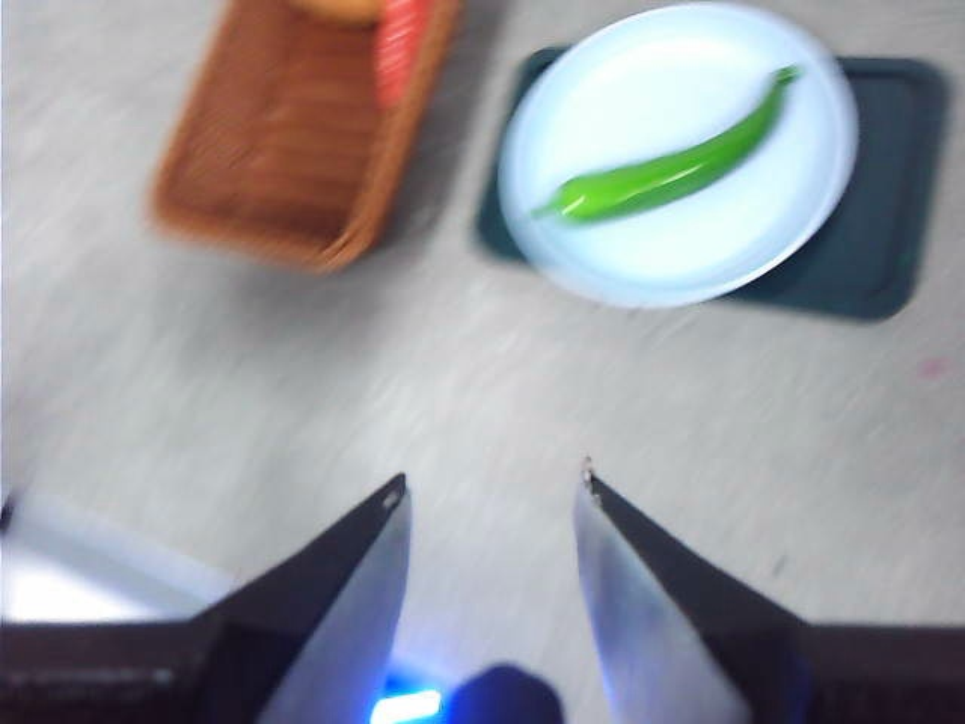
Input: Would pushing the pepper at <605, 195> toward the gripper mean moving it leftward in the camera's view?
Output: yes
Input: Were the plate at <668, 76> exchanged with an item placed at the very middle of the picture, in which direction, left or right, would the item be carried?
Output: right
